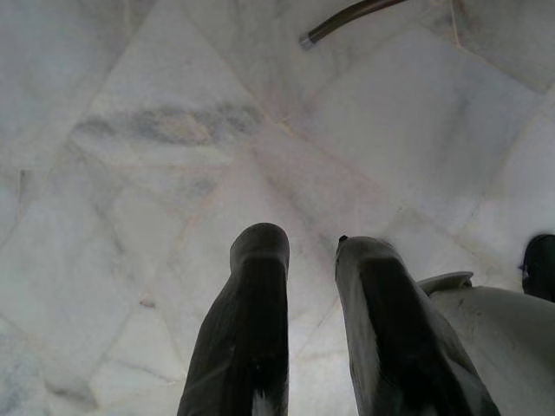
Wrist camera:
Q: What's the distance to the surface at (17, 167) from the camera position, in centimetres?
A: 72.5
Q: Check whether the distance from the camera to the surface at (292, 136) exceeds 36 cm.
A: Yep
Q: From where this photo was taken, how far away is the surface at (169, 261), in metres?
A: 0.671
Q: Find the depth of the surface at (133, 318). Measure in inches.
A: 26.8
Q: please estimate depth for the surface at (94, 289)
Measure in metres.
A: 0.694
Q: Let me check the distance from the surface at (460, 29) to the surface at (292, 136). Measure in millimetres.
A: 341
